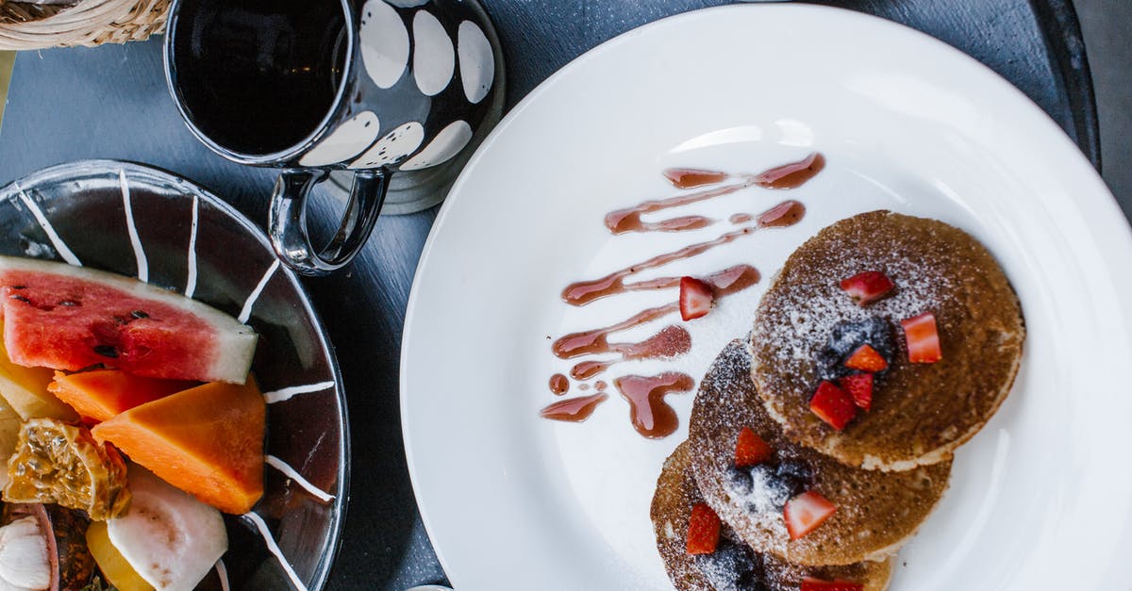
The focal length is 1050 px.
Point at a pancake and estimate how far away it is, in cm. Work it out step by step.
Location: (906, 385)
Endpoints: (754, 353), (1023, 324)
Apparent span = sqrt((1023 - 754)^2 + (353 - 324)^2) = 271 px
True span ≈ 9.2 cm
Depth = focal length * true span / apparent span = 1050 * 9.2 / 271 = 35.6 cm
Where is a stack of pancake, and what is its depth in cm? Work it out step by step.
Location: (873, 443)
Endpoints: (700, 589), (972, 239)
Apparent span = sqrt((972 - 700)^2 + (589 - 239)^2) = 443 px
True span ≈ 15.3 cm
Depth = focal length * true span / apparent span = 1050 * 15.3 / 443 = 36.3 cm
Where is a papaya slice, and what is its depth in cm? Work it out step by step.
Location: (199, 442)
Endpoints: (95, 426), (262, 455)
Apparent span = sqrt((262 - 95)^2 + (455 - 426)^2) = 169 px
True span ≈ 6.7 cm
Depth = focal length * true span / apparent span = 1050 * 6.7 / 169 = 41.6 cm
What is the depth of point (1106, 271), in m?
0.33
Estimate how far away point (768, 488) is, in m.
0.36
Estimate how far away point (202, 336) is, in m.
0.42
